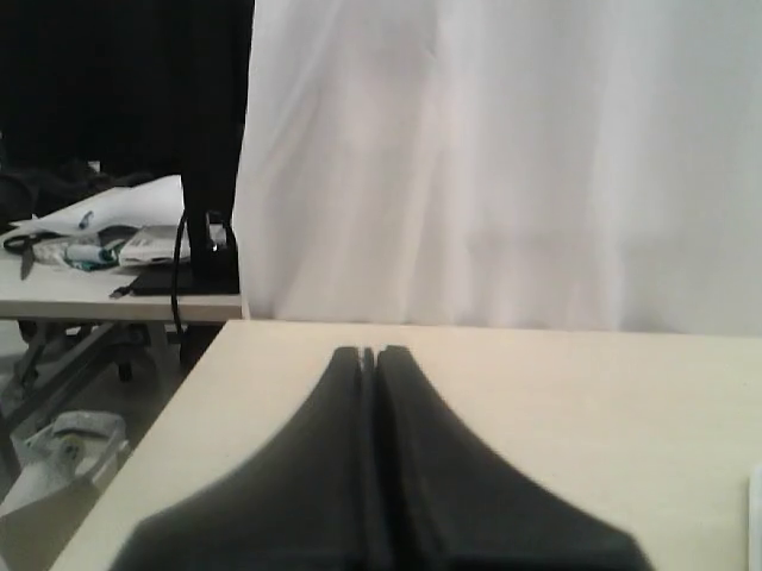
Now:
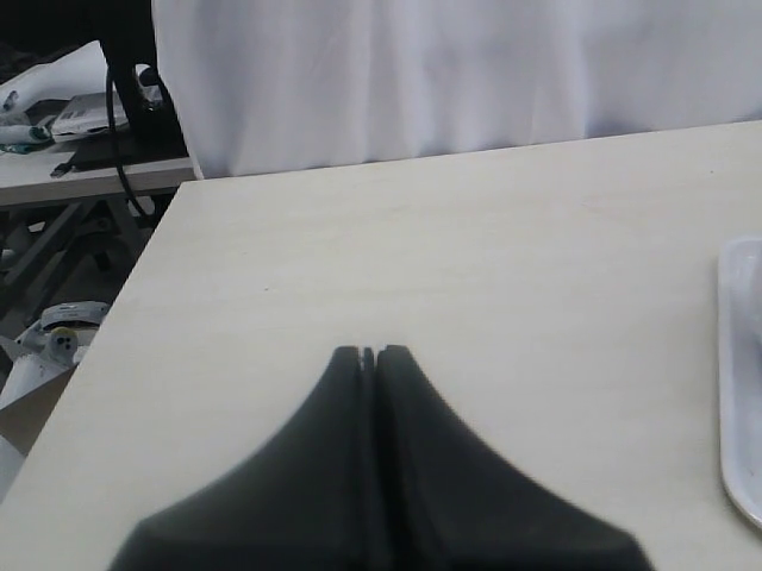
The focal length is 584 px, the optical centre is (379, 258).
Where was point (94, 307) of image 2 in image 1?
[108, 419]
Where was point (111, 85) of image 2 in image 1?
[183, 221]
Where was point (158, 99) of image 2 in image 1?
[222, 239]
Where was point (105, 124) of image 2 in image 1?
[168, 255]
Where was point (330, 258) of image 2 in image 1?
hidden
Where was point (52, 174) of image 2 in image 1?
[111, 295]
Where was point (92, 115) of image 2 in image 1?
[158, 246]
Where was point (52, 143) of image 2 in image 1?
[116, 265]
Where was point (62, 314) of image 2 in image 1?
[76, 422]
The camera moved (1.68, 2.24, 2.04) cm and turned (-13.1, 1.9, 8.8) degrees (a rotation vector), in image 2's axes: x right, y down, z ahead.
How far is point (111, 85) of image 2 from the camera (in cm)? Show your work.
In image 1: (183, 221)
Lens distortion: small
With the camera's turn undone = (183, 221) rotated by (13.1, -1.9, -8.8) degrees = (140, 116)
Disparity in y = 116 - 85 = 31 px
Pixels from centre = 116 - 258 = -142 px
Depth = (focal length * move down - pixels from centre * move ahead) / disparity = (584 * 2.24 - (-142) * 2.04) / 31 = (1308.16 - (-289.68)) / 31 = 1597.84 / 31 = 51.5 cm
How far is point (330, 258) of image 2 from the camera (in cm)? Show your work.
In image 1: hidden, so can't triangulate
Estimated depth ≈ 46.9 cm
